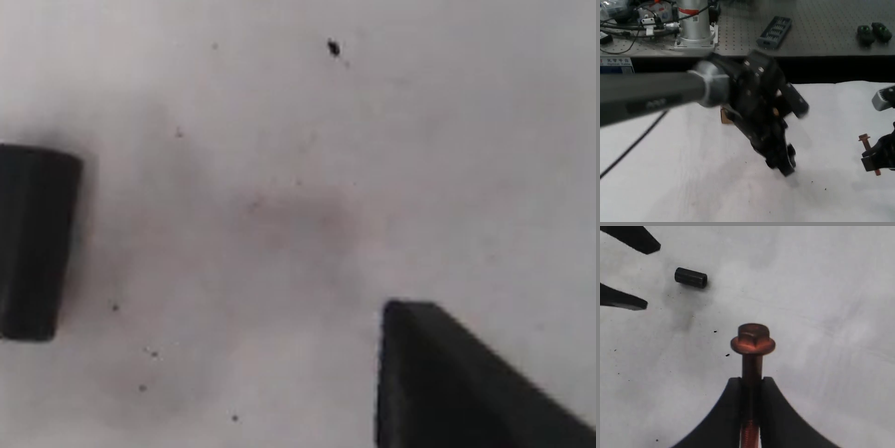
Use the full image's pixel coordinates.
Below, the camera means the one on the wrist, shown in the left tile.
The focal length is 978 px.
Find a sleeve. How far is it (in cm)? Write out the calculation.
Location: (24, 240)
Edge pixels: (4, 339), (39, 148)
Size in pixels = sqrt((39 - 4)^2 + (339 - 148)^2) = 194 px
True size ≈ 3.3 cm
Depth = focal length * true size / size in pixels = 978 * 3.3 / 194 = 16.6 cm
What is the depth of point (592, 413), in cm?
18.4
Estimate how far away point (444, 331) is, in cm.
10.6
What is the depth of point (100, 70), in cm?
19.1
